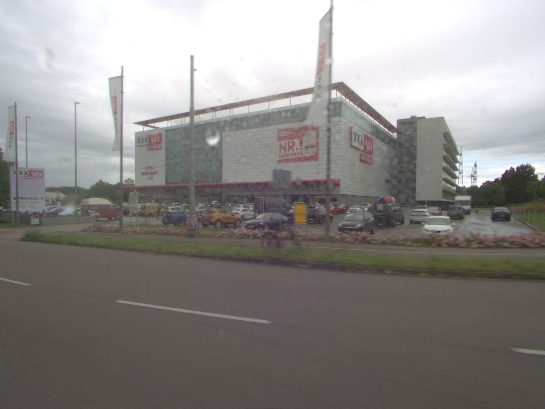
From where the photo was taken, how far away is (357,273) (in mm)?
8859

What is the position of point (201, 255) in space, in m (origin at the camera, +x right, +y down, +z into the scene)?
(-2.58, 1.80, 12.19)

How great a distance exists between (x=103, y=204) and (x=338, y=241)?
3522 centimetres

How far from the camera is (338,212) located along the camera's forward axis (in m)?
53.0

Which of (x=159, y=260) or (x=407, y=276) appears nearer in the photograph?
(x=407, y=276)

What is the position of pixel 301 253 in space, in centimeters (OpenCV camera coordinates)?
(93, 151, 1062)

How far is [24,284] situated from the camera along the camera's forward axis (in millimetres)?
7333

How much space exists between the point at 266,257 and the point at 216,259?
6.28 ft

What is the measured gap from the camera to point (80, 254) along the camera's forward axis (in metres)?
12.9

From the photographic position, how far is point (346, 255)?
10.3m

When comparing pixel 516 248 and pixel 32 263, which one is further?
pixel 516 248

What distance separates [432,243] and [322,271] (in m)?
6.29

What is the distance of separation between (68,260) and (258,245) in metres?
6.98

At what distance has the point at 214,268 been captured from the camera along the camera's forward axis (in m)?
9.70

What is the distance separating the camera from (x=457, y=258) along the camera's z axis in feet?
32.4

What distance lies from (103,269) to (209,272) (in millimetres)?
3137

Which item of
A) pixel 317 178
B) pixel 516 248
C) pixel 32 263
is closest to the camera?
pixel 32 263

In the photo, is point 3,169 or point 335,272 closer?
point 335,272

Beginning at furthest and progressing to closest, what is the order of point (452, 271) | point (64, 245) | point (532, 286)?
1. point (64, 245)
2. point (452, 271)
3. point (532, 286)

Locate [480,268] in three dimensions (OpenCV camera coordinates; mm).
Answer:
(5099, 1499, 8197)

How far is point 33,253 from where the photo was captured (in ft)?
42.5

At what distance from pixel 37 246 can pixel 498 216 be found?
43.6m

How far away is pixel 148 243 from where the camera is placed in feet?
49.6
